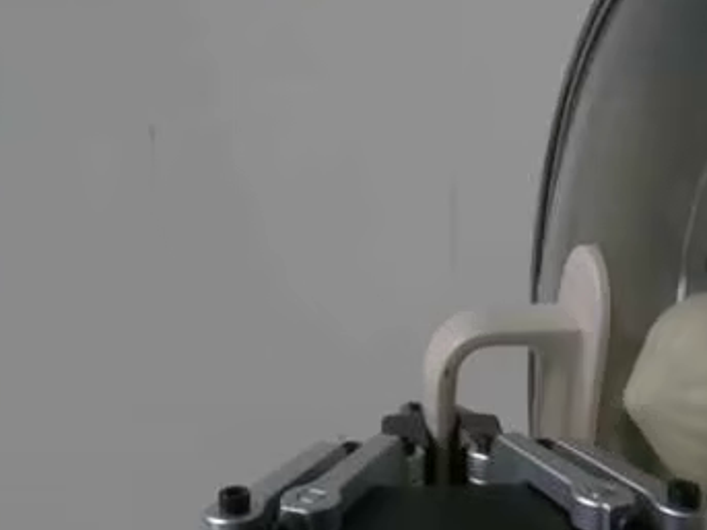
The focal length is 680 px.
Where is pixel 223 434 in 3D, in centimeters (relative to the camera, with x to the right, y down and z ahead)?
(-9.5, 12.5, 51.1)

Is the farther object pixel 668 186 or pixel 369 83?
pixel 369 83

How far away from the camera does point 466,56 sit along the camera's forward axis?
0.477 metres

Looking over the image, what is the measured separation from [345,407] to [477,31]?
288 millimetres

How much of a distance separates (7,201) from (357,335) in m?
0.266

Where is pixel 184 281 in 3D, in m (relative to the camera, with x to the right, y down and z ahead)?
(-0.121, 0.012, 0.499)

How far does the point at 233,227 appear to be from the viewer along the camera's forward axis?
494mm

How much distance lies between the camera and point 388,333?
49.9 cm

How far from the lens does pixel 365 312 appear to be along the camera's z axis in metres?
0.498

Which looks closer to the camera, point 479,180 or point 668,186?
point 668,186

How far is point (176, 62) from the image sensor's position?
48.2cm

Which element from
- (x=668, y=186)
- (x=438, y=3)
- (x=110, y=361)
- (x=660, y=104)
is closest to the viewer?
(x=660, y=104)

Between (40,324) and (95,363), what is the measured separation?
48 millimetres

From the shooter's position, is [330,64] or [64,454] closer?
[330,64]

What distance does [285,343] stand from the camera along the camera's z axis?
0.502 meters

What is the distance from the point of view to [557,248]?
299 millimetres

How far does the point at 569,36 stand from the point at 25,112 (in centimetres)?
38.8

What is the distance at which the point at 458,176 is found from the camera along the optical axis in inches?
19.14

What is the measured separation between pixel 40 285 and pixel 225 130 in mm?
174

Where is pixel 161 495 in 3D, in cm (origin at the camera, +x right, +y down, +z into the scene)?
(-14.3, 17.3, 51.8)

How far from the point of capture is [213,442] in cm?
51.2

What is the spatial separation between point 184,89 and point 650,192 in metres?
0.330

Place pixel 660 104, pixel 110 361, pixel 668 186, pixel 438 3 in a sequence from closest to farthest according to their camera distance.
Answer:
pixel 660 104 < pixel 668 186 < pixel 438 3 < pixel 110 361
